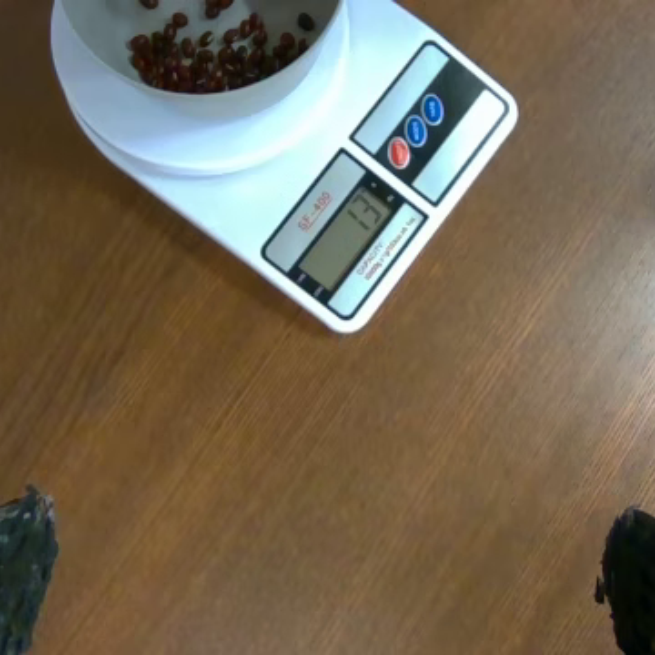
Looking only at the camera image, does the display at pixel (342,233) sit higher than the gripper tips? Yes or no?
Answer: Yes
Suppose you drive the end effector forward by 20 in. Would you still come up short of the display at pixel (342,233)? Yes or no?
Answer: No
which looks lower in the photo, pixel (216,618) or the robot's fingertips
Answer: Pixel (216,618)
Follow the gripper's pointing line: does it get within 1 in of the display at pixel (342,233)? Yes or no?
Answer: Yes
